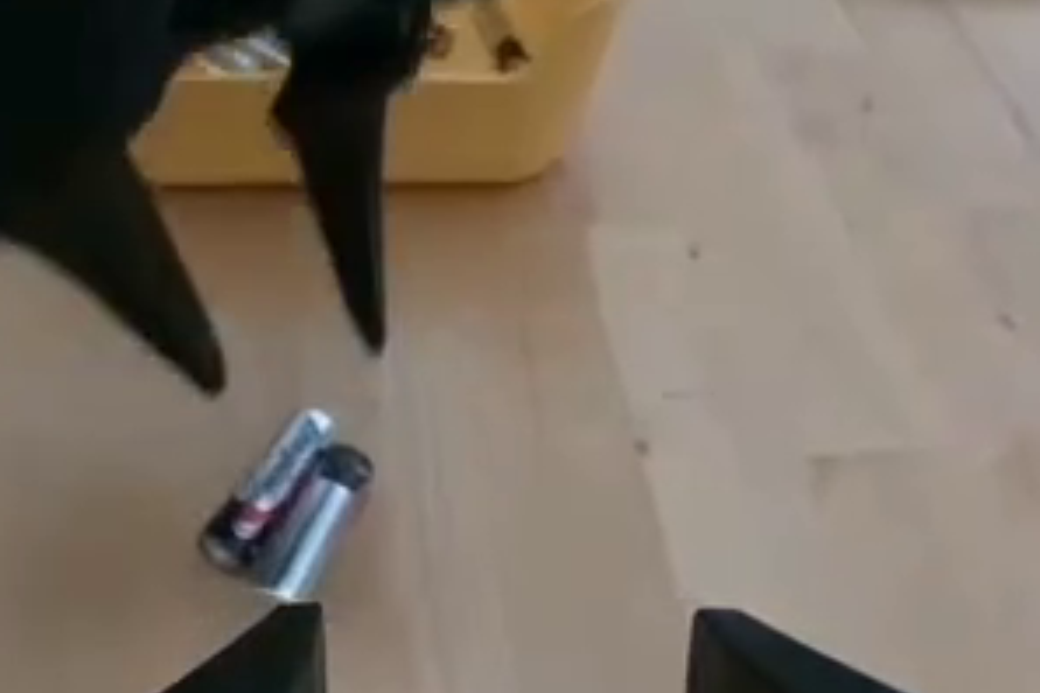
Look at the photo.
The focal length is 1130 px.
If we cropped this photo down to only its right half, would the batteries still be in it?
no
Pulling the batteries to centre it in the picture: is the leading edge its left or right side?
right
